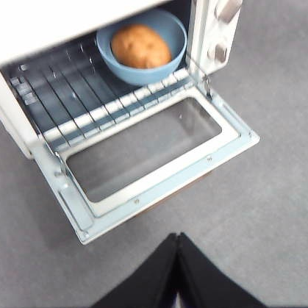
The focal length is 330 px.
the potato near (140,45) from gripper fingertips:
40.0 centimetres
